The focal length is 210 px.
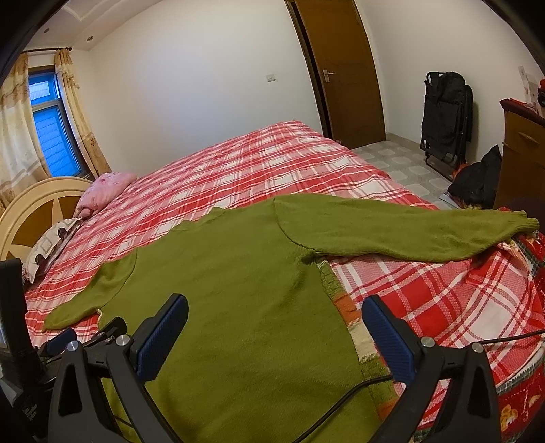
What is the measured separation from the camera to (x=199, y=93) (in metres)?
1.761

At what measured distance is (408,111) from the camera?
5.440 ft

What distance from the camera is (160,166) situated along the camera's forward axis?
2.067m

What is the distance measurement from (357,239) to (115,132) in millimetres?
2690

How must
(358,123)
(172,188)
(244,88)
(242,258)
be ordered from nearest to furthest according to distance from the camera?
(242,258) → (172,188) → (244,88) → (358,123)

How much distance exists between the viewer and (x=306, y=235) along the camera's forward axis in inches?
11.94

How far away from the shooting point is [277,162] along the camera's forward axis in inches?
24.39

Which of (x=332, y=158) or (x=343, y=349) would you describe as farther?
(x=332, y=158)

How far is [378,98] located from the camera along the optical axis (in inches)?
77.10

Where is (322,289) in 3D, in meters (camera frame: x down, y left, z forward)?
(0.062, -0.053, 0.227)

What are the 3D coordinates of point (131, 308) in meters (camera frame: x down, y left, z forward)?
(0.124, 0.239, 0.275)

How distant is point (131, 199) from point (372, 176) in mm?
1087

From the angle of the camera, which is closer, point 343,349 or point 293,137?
point 343,349

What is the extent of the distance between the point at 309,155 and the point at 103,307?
65.8cm

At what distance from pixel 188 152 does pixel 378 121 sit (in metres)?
2.326

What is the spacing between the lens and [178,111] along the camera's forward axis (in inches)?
71.10

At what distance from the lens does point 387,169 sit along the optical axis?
170.2 centimetres

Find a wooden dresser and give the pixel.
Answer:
[525,150]
